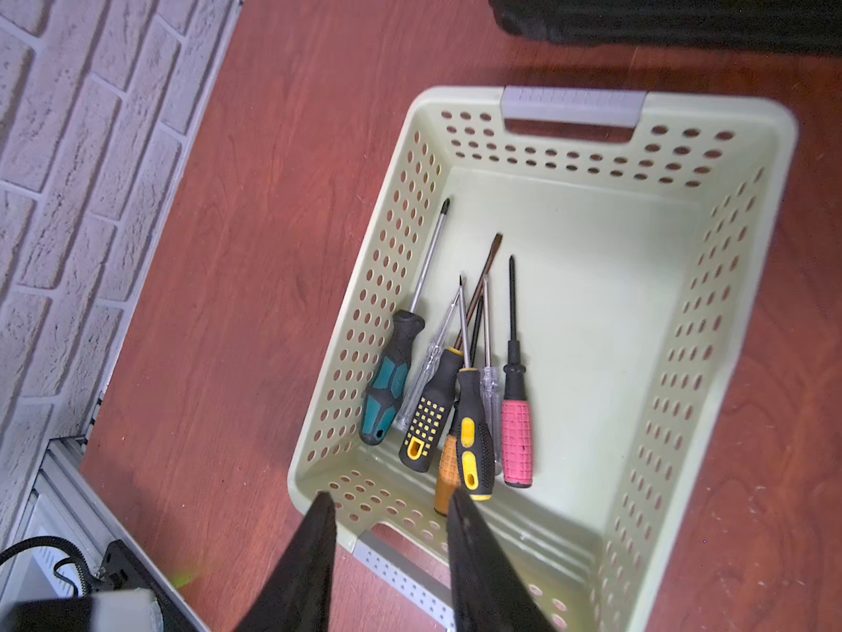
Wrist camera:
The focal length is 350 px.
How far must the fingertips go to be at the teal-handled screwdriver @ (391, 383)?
7.7 inches.
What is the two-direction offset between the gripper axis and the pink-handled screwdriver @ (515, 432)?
Right: 3.3 inches, then down: 3.9 inches.
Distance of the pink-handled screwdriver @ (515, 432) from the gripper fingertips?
7.2 inches.
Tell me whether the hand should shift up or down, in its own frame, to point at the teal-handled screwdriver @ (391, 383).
Down.
